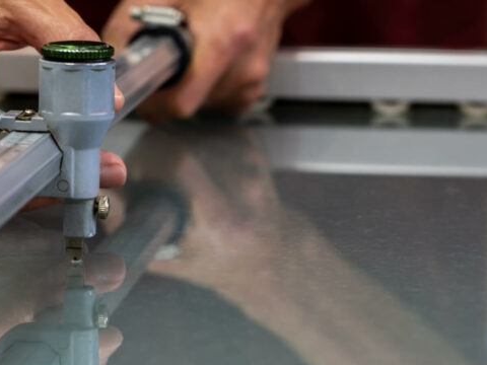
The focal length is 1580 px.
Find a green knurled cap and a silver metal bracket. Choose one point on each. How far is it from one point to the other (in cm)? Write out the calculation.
Green knurled cap: pixel (76, 51), depth ≈ 59.3 cm
Silver metal bracket: pixel (12, 125), depth ≈ 60.1 cm
Offset in the image plane ≈ 3.7 cm
Depth offset = 60.1 − 59.3 = 0.8 cm
Total distance = √(offset in the image plane² + depth offset²) = √(3.7² + 0.8²) = 3.8 cm
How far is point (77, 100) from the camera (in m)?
0.60
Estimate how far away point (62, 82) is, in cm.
60.0
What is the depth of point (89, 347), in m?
0.54
